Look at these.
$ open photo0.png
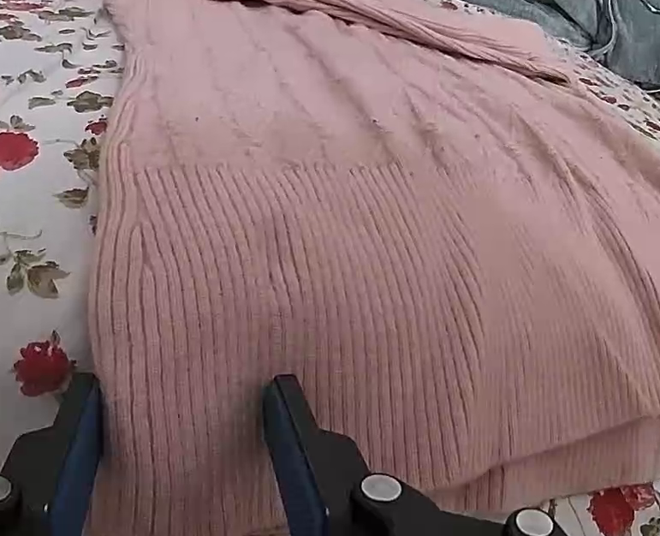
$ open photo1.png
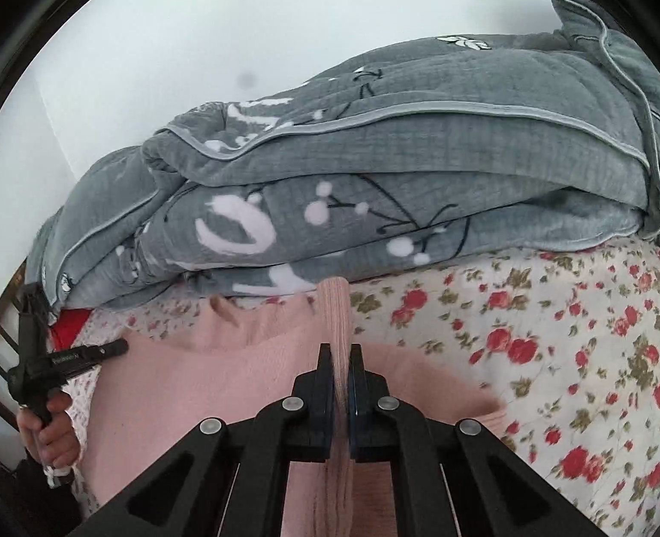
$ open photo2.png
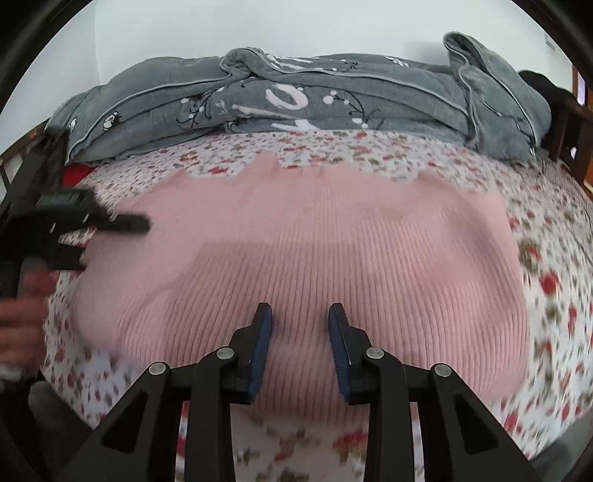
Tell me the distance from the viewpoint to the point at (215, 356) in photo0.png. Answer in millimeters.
113 mm.
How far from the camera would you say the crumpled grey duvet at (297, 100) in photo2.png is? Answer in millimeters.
423 mm.
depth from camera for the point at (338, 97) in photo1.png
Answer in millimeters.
228 mm.
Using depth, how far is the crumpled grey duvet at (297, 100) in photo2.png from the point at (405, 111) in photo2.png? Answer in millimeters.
249 mm.
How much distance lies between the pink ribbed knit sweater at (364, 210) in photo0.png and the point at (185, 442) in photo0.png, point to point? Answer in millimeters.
81 mm.
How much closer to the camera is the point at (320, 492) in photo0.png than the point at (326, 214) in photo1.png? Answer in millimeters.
146 mm.
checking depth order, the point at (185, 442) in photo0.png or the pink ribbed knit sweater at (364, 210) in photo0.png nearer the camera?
The point at (185, 442) in photo0.png.
